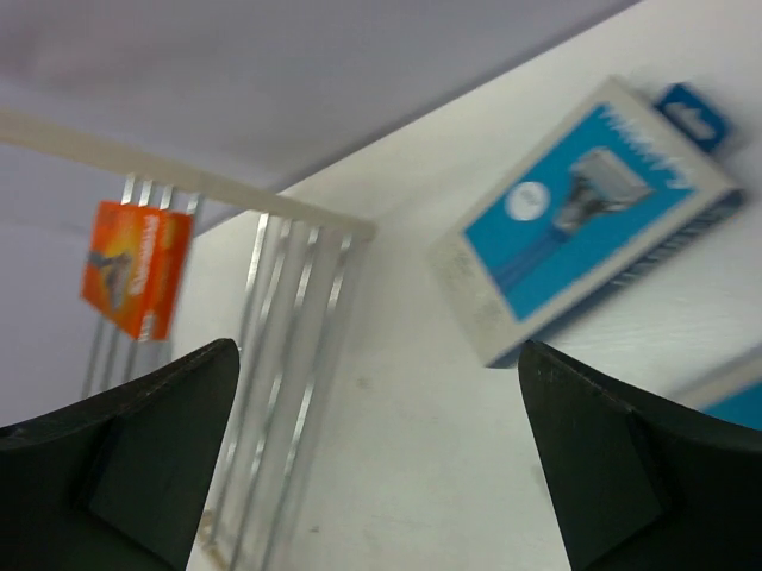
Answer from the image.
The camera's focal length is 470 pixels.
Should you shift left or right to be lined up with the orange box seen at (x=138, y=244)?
left
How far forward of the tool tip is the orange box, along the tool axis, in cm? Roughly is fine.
18 centimetres
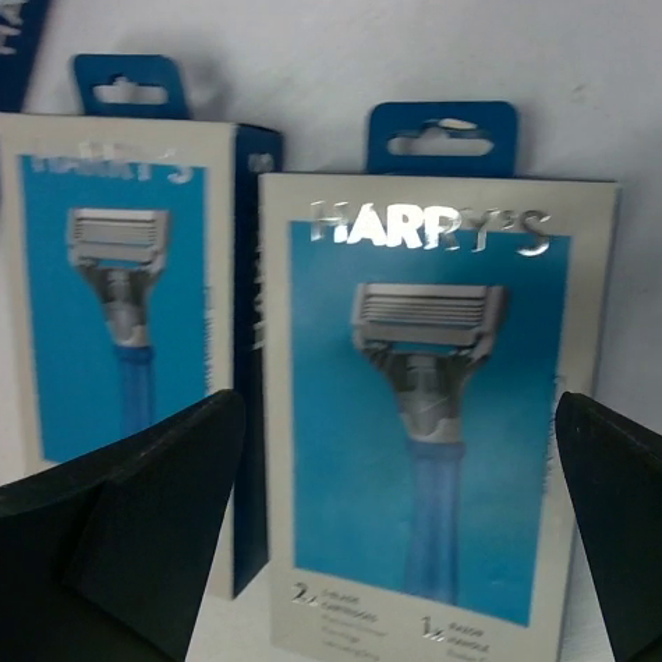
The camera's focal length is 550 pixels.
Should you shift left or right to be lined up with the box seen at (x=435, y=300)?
right
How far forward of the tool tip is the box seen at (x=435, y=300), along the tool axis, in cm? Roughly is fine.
4 centimetres
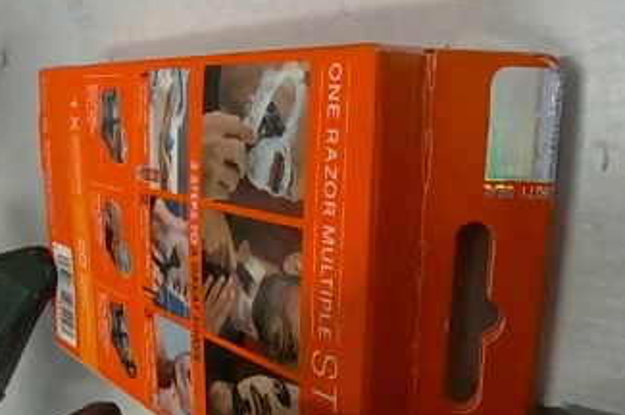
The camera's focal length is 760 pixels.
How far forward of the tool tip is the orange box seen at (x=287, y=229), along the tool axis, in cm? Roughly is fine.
3 centimetres
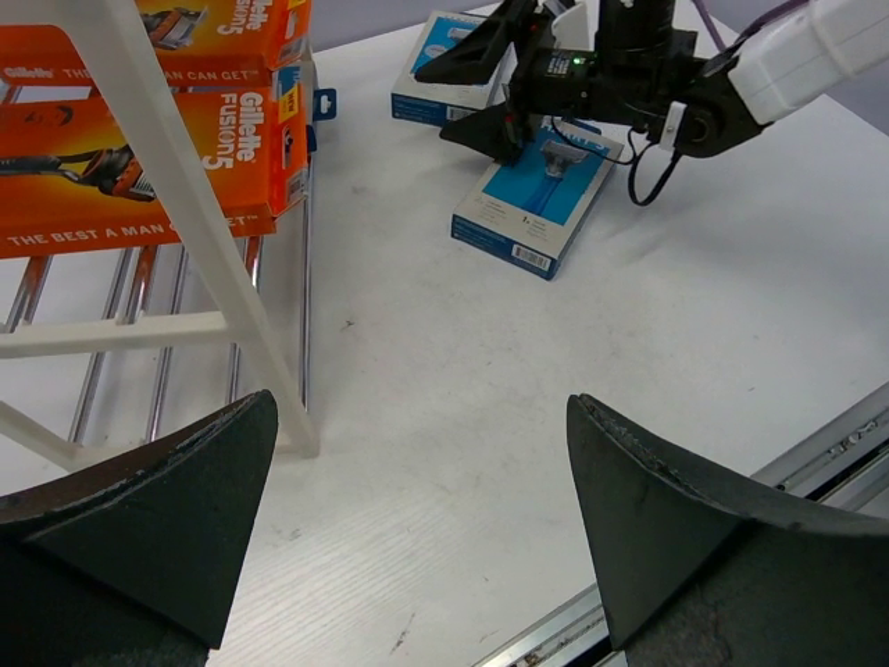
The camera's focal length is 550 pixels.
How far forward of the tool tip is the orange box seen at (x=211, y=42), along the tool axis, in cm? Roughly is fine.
29 centimetres
